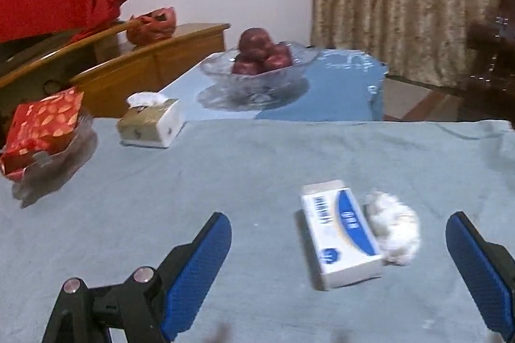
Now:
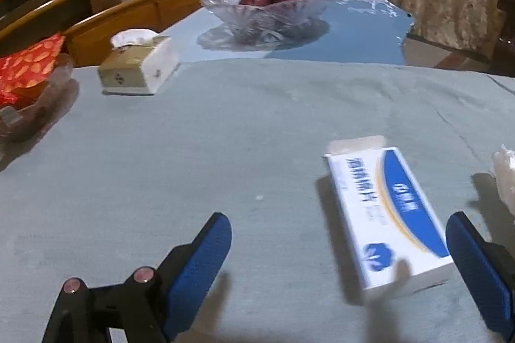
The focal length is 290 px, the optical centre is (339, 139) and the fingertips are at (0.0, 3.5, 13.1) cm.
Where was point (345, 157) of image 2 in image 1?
[312, 196]
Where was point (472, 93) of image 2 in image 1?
[419, 140]
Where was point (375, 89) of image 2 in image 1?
[339, 143]
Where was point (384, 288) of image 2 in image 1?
[334, 274]
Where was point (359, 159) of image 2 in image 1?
[322, 196]
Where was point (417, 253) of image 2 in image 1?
[356, 253]
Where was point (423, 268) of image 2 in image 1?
[359, 262]
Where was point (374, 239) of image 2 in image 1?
[328, 246]
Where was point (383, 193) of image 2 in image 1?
[336, 218]
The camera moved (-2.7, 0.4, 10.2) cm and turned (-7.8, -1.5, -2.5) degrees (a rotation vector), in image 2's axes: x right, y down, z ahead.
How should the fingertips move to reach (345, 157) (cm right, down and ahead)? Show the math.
Same point in image 1: (312, 196)
Lens distortion: too large to triangulate
Depth ≈ 20.6 cm
Right of the camera = (x - centre x) * depth / focal length = (345 - 339) * 20.6 / 290 = 0.4 cm
Down from the camera = (y - centre y) * depth / focal length = (157 - 139) * 20.6 / 290 = 1.3 cm
From the fingertips = (right, down, depth) - fingertips = (0.4, 1.3, 20.6) - (0.0, 3.5, 13.1) = (0.4, -2.2, 7.5) cm
Between the fingers? no
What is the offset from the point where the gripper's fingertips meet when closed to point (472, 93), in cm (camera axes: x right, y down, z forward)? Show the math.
Same point in image 1: (419, 140)
Lens distortion: too large to triangulate
Depth ≈ 32.5 cm
Right of the camera ≈ 16.3 cm
Down from the camera ≈ -5.7 cm
From the fingertips = (right, down, depth) - fingertips = (16.3, -5.7, 32.5) - (0.0, 3.5, 13.1) = (16.3, -9.2, 19.4) cm
Between the fingers? no
